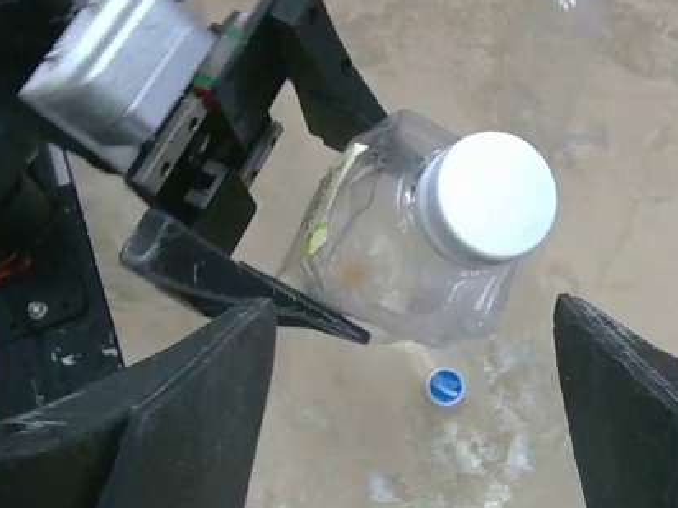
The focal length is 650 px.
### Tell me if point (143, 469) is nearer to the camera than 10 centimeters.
Yes

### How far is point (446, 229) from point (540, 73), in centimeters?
About 36.1 centimeters, straight-line.

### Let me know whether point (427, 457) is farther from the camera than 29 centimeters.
Yes

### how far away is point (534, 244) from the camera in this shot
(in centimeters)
Point (534, 244) sits about 18.3 centimeters away.

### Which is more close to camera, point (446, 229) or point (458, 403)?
Point (446, 229) is closest.

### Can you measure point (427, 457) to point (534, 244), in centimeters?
Straight line: 32.1 centimeters.

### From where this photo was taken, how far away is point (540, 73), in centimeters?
It's 49.2 centimeters away.

